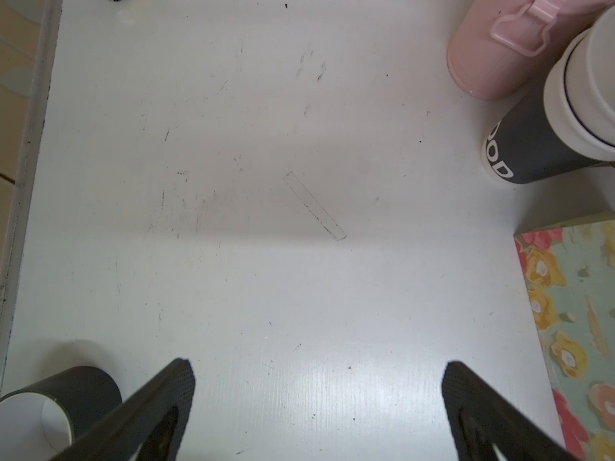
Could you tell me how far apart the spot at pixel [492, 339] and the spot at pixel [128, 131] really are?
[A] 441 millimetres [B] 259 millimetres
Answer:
A
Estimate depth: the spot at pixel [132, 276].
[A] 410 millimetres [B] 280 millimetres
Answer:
B
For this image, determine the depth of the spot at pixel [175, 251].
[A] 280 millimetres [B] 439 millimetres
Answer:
A
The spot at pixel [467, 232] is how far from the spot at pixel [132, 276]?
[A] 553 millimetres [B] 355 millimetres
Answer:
B
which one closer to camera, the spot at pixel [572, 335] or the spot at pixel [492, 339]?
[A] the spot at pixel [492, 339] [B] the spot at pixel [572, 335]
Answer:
B
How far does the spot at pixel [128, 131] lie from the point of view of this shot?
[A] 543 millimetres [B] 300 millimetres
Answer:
B
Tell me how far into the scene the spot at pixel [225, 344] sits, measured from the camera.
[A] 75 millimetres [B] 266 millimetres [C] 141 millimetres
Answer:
B
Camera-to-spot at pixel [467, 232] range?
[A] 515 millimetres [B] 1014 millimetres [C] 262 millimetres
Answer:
C
